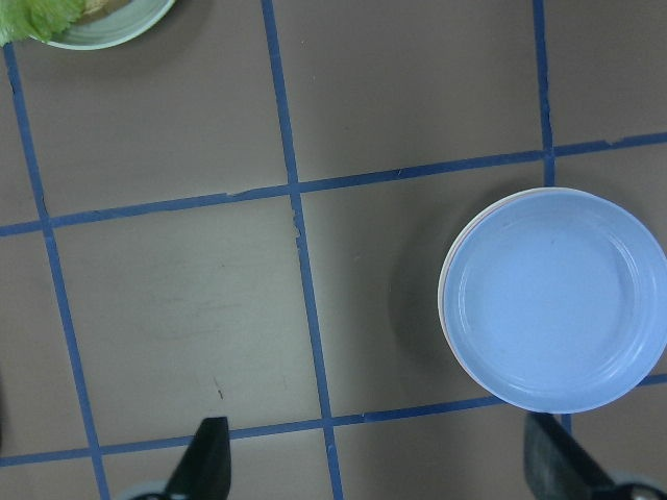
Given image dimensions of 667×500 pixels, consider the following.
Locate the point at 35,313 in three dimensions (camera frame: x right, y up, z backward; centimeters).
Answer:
(-30.0, -6.1, -48.2)

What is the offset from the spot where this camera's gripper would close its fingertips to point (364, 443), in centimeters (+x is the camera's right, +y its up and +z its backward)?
(1.7, -14.1, -34.0)

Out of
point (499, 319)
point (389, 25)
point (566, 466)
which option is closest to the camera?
point (566, 466)

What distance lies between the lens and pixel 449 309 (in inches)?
18.24

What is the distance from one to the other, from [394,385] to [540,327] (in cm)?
15.6

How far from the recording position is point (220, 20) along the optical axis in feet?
1.457

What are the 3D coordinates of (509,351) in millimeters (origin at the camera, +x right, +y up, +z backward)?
(171, -99, -479)

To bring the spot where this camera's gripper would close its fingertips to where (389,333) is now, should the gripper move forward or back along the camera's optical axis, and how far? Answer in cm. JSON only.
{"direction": "forward", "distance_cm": 32.4}

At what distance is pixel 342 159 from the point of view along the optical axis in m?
0.461

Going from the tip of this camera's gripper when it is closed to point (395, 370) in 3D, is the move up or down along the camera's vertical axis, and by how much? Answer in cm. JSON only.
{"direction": "down", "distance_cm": 6.2}

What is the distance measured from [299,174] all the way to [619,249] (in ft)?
1.023

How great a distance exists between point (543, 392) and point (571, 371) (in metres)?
0.035

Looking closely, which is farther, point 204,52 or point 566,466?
point 204,52

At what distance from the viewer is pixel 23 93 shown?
45.3 cm

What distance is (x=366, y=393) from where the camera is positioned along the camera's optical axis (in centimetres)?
49.3

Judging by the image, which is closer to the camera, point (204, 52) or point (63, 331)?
point (204, 52)

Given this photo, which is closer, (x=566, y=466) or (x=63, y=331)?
(x=566, y=466)

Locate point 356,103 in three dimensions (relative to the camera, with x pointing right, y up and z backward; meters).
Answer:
(0.019, 0.140, -0.454)

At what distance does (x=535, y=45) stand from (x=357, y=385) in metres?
0.368

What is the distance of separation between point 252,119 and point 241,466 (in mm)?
353

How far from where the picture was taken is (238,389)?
1.616ft

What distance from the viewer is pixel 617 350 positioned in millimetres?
464

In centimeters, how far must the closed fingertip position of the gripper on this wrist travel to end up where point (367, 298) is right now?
32.0

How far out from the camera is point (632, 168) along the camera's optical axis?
1.513 feet

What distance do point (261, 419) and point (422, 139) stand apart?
0.324 metres

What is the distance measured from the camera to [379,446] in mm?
501

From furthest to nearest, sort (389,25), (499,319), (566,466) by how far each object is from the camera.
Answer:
1. (499,319)
2. (389,25)
3. (566,466)
